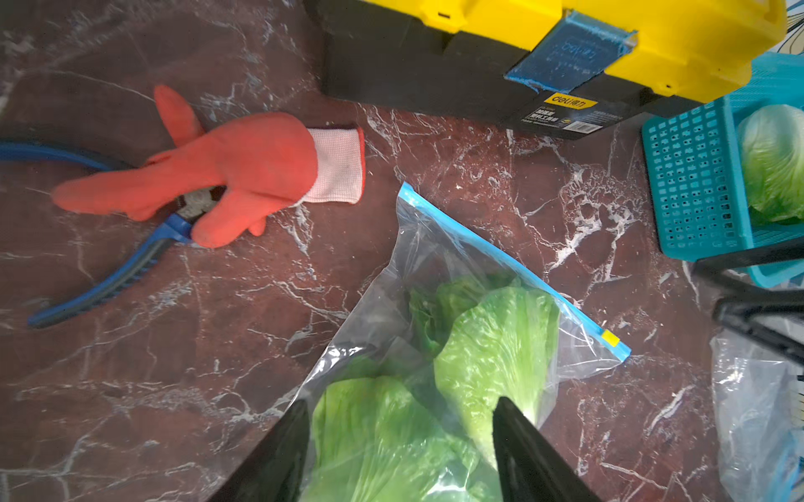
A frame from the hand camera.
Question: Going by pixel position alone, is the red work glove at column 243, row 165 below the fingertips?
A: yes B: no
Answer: B: no

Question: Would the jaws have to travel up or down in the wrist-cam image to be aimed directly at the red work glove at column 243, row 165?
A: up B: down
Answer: A: up

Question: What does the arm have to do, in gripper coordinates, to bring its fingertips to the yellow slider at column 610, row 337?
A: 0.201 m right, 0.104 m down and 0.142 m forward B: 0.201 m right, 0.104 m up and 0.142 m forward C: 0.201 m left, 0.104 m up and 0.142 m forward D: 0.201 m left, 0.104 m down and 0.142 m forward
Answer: A: 0.201 m right, 0.104 m down and 0.142 m forward

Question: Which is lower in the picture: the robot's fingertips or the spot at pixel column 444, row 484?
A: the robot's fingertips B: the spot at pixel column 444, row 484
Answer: B: the spot at pixel column 444, row 484

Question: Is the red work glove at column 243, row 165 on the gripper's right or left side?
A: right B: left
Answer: B: left

